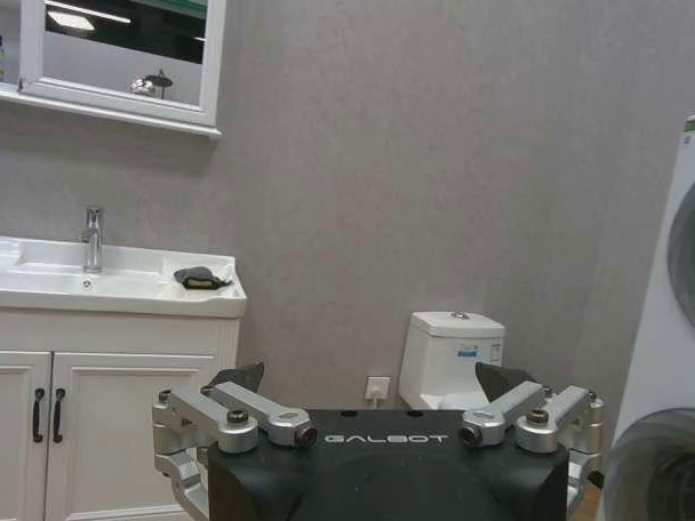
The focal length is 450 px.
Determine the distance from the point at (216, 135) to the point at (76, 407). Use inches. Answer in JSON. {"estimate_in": 31.2}
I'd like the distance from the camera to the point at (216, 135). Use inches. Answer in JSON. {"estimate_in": 51.2}
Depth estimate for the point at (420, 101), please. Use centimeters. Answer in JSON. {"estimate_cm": 158.6}
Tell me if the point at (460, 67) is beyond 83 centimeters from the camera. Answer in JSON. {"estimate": true}
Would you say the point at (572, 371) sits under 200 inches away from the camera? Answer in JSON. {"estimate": true}
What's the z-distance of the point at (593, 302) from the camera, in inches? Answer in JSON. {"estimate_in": 75.7}
